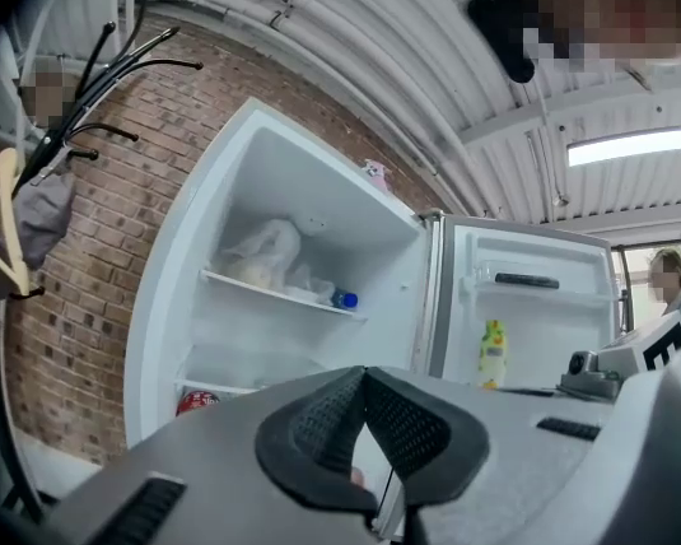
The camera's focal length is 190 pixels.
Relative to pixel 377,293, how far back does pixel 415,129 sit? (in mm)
about 605mm

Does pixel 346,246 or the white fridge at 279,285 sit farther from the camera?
pixel 346,246

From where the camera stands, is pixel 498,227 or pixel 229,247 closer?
pixel 498,227

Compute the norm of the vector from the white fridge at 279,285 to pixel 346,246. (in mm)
about 243mm

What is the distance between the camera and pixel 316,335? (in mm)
about 698mm

